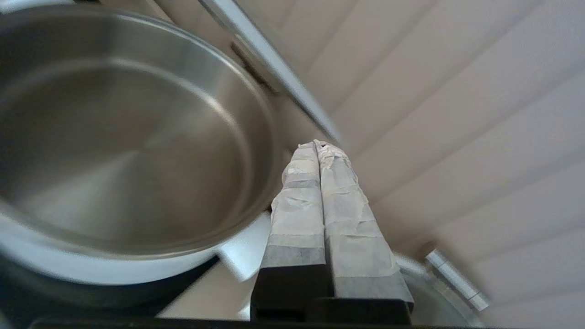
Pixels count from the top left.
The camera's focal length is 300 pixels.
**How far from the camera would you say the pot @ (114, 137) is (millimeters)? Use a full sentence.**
The distance between the lens and the pot @ (114, 137) is 377 mm.

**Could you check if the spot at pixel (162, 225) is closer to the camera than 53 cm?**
yes

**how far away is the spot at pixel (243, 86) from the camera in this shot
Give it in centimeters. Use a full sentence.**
The depth of the spot at pixel (243, 86) is 43.6 cm.

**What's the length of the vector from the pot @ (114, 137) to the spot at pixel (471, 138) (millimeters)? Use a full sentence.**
The Euclidean distance from the pot @ (114, 137) to the spot at pixel (471, 138) measures 443 mm.

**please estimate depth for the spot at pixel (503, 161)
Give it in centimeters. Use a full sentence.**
The distance between the lens and the spot at pixel (503, 161) is 33.5 cm.

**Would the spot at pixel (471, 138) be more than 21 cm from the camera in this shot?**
yes

